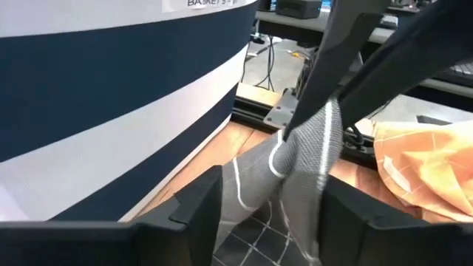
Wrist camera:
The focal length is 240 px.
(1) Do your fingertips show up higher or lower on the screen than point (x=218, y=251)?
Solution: higher
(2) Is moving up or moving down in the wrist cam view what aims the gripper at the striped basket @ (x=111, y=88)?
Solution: up
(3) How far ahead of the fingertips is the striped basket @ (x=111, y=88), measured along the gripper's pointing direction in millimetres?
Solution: 70 mm
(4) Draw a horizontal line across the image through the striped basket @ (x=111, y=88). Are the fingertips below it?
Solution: yes
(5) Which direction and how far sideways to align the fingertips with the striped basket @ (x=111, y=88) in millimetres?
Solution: left 99 mm
